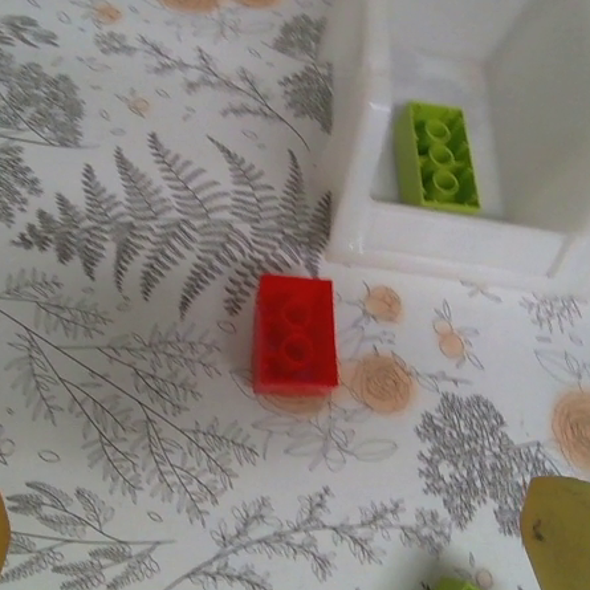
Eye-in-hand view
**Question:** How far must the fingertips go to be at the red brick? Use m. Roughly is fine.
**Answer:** 0.13

